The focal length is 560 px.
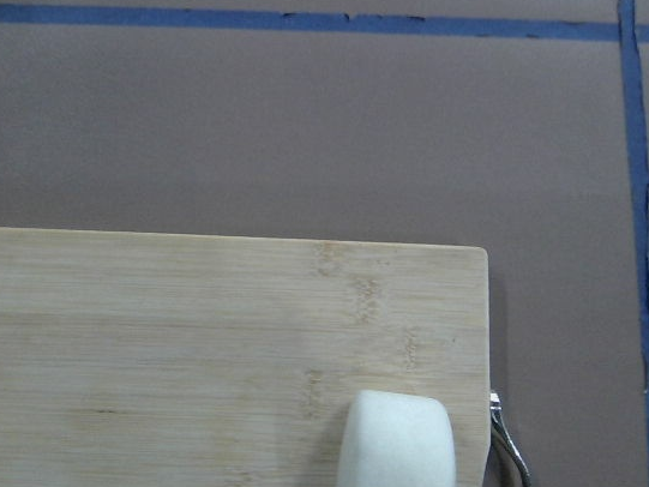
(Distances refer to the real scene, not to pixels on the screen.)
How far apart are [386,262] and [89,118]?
15.1 cm

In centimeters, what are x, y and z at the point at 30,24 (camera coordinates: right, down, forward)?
(-14.0, -10.5, 26.2)

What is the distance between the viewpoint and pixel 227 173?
25.3 cm

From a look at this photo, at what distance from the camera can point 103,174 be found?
25.1 cm

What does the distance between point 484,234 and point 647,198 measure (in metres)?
0.077

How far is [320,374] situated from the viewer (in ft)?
0.736

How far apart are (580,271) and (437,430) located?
0.106 m

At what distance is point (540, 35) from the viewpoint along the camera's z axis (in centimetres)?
27.0

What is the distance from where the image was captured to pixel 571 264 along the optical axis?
25.1 cm

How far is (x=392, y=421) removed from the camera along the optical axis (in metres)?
0.196

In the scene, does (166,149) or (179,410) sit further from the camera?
(166,149)

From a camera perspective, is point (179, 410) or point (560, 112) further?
point (560, 112)

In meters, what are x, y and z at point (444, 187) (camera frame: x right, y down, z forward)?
(0.055, -0.025, 0.256)

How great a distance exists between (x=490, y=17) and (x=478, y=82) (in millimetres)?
34

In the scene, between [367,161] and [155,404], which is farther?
[367,161]

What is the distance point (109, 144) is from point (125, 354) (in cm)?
9.7

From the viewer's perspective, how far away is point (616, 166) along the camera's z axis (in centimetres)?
26.0

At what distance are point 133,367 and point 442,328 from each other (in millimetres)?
126

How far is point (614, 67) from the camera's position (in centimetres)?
26.8

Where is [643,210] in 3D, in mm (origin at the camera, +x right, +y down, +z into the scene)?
(145, -15, 257)

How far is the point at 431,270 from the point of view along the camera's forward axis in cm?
23.3
